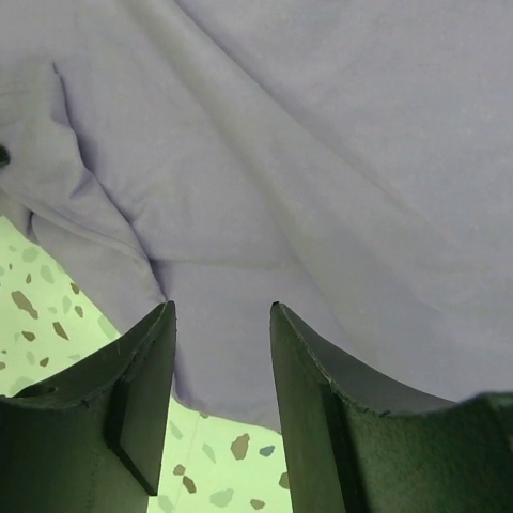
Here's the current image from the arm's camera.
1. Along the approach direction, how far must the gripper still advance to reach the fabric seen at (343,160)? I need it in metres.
0.136 m
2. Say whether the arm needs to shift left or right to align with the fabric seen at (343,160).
Right
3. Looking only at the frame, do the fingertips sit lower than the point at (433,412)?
No
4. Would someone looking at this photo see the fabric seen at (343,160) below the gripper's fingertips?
No
